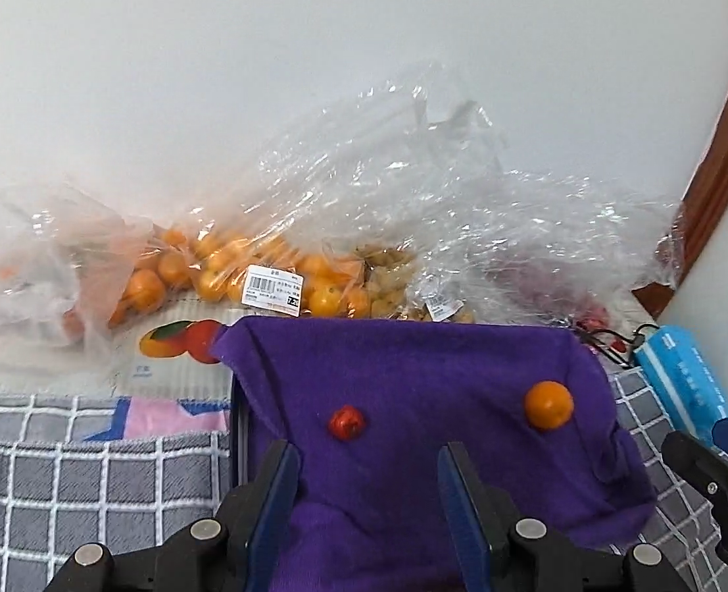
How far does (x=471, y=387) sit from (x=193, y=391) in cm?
23.3

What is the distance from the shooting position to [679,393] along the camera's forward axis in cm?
34.3

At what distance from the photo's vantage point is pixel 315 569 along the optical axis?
0.601ft

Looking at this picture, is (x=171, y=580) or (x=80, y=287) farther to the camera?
(x=80, y=287)

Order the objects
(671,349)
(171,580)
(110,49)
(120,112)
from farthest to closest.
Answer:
(671,349) → (120,112) → (110,49) → (171,580)

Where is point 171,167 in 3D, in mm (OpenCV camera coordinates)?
(-190, -133, 358)

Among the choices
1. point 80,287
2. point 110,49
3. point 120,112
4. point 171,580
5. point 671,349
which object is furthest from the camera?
point 671,349

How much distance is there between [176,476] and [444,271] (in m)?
0.278

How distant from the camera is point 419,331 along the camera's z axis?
1.123 ft

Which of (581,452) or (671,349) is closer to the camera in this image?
(581,452)

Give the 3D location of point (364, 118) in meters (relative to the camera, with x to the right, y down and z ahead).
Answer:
(0.000, -0.139, 0.295)

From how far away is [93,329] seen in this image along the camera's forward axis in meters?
0.243

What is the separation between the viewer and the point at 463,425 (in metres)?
0.307

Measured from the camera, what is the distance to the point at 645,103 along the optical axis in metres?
0.397

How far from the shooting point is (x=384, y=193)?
1.203 feet

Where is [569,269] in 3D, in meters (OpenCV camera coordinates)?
(0.191, -0.030, 0.344)

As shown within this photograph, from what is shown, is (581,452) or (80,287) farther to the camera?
(581,452)

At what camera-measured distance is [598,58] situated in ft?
1.166

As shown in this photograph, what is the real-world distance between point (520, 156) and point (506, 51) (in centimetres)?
12.9

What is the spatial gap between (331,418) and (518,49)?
1.313 ft

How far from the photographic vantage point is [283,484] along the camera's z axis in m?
0.088

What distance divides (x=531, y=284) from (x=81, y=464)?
412mm
